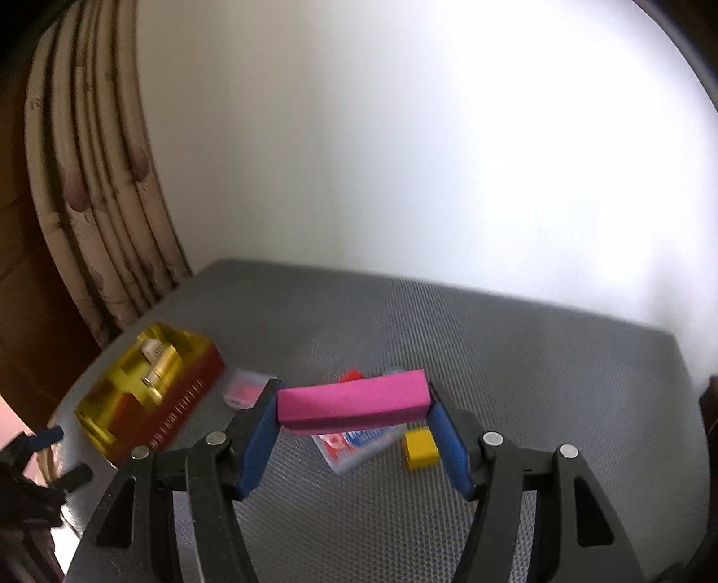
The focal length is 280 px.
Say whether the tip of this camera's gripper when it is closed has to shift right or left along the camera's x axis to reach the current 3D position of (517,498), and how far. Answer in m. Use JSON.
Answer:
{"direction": "right", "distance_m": 0.037}

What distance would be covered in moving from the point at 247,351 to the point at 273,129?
0.442 meters

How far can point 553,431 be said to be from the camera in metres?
0.219

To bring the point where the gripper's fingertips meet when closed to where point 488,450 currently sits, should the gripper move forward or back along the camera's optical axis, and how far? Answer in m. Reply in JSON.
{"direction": "back", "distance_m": 0.063}

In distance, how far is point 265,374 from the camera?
0.345m

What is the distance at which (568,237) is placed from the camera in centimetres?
36.3

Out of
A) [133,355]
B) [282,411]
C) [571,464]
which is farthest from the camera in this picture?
[133,355]

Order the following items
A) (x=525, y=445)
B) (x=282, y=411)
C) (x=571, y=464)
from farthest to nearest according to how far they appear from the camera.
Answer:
(x=525, y=445) > (x=282, y=411) > (x=571, y=464)

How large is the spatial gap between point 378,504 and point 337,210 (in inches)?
19.55

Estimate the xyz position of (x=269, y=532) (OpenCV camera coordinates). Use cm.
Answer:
(-8.2, 20.5, 18.0)

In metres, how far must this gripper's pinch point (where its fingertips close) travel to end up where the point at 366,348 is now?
0.238

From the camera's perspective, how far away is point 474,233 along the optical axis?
0.441 metres

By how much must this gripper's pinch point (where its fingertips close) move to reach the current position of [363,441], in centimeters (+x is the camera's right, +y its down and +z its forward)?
(0.3, 9.8, 12.5)

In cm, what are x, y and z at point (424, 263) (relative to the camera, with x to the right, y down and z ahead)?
(12.6, -8.4, 51.6)

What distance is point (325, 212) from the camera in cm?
54.1

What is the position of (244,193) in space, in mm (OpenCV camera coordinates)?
(-278, -277, 595)

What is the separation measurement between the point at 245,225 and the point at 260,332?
1.222 ft

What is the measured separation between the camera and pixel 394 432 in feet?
0.857

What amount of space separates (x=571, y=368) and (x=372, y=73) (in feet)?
1.771

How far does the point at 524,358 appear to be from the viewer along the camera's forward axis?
0.308 meters

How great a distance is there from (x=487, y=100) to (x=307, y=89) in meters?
0.320

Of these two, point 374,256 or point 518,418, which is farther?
point 374,256

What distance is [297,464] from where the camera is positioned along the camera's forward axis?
0.241 metres

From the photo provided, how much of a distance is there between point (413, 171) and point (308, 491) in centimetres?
47.5

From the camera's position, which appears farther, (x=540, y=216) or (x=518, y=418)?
(x=540, y=216)

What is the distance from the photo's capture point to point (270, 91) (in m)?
0.416

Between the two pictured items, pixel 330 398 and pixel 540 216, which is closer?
pixel 330 398
